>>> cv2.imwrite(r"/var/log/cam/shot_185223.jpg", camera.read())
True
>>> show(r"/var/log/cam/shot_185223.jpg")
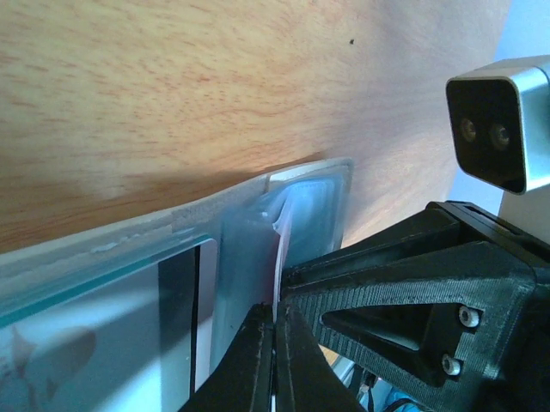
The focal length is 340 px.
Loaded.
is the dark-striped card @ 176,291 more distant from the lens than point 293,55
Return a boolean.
false
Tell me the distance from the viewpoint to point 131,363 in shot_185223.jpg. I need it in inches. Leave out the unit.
3.3
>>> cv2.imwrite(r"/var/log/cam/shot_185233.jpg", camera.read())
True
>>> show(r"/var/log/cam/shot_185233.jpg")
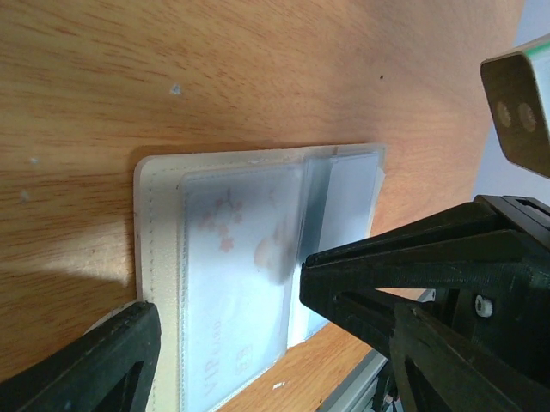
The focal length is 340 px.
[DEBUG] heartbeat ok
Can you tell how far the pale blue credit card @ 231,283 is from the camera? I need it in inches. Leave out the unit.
4.8
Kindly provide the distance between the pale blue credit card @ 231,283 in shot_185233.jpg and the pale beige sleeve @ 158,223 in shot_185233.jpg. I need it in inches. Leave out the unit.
1.6
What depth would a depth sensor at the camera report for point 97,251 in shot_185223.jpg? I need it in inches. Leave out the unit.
2.7
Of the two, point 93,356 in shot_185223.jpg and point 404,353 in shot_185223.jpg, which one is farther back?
point 404,353 in shot_185223.jpg
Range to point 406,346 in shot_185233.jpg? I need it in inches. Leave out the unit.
3.6
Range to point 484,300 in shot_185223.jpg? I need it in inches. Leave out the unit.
4.2
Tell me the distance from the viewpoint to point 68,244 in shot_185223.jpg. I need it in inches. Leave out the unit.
2.6
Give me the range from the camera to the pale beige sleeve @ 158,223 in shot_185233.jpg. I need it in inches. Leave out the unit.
3.7
